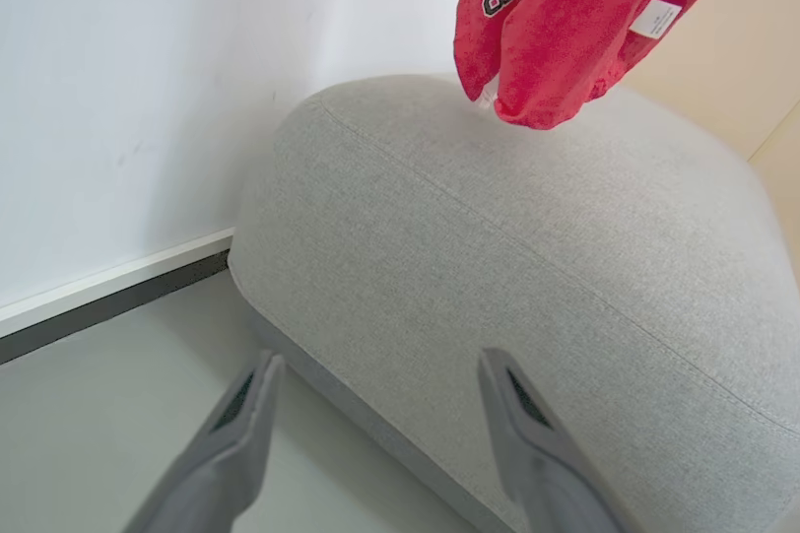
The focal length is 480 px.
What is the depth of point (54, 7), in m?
0.34
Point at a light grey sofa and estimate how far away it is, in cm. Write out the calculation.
Position in the image: (524, 275)
Endpoints: (315, 95), (796, 503)
Size in pixels = √((796 − 315)² + (503 − 95)²) = 631 px
Actual size ≈ 52.8 cm
Depth = focal length × actual size / size in pixels = 480 × 52.8 / 631 = 40.2 cm
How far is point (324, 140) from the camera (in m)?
0.43
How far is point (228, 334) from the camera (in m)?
0.64
